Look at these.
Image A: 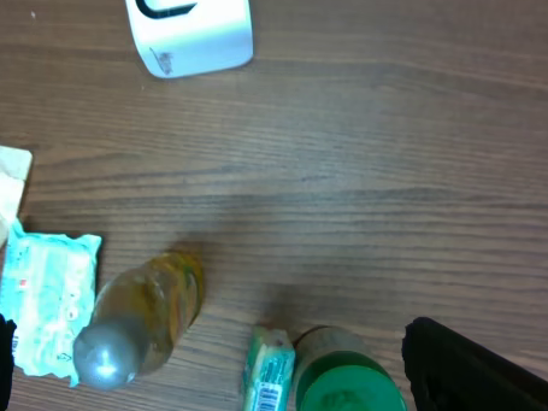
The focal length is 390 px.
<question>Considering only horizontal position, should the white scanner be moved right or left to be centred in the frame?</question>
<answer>right</answer>
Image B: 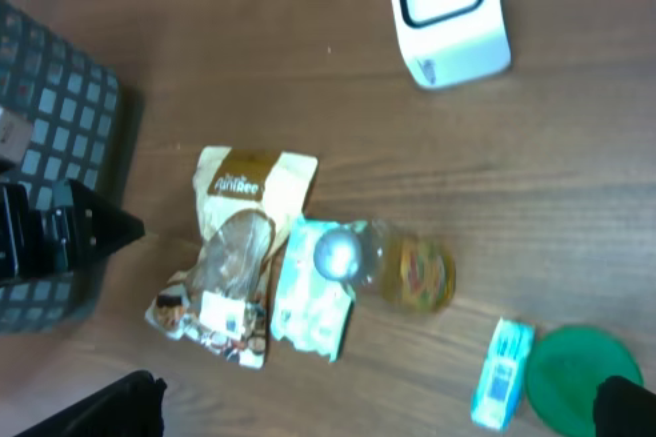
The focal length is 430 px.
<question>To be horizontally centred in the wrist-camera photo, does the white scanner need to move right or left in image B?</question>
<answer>left</answer>
